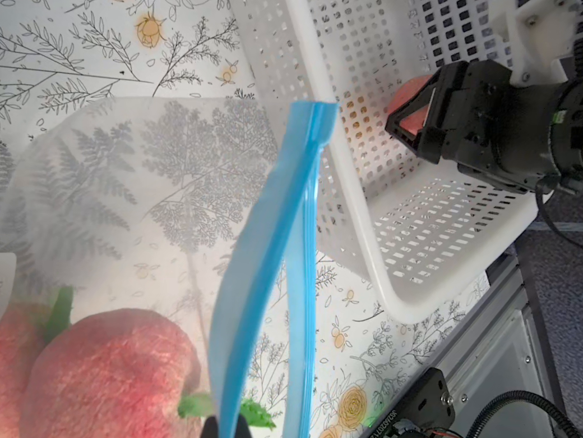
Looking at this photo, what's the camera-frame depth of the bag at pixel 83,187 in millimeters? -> 226
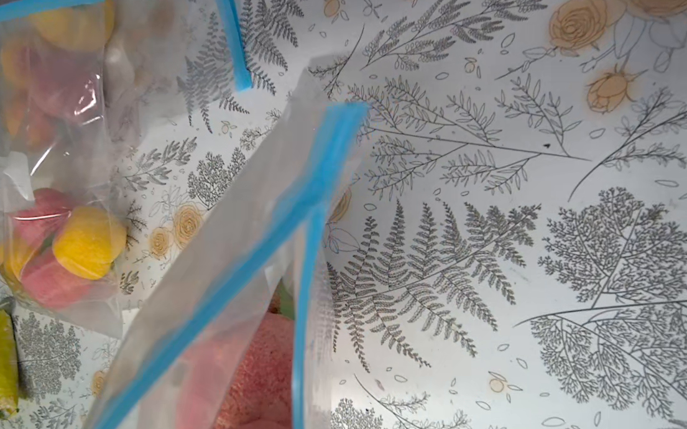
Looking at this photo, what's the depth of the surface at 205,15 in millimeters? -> 376
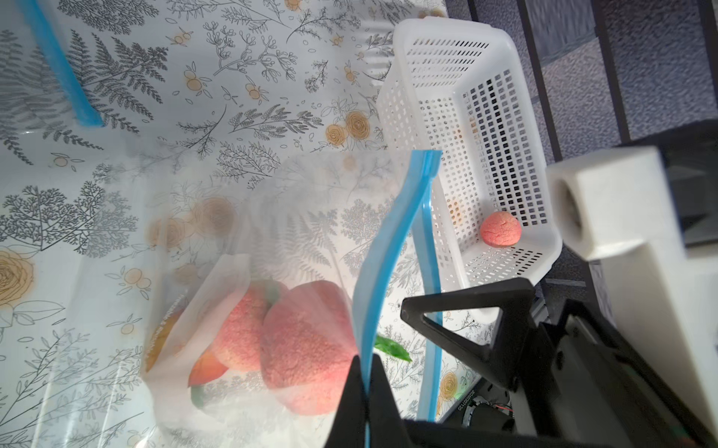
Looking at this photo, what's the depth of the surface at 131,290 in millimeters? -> 220
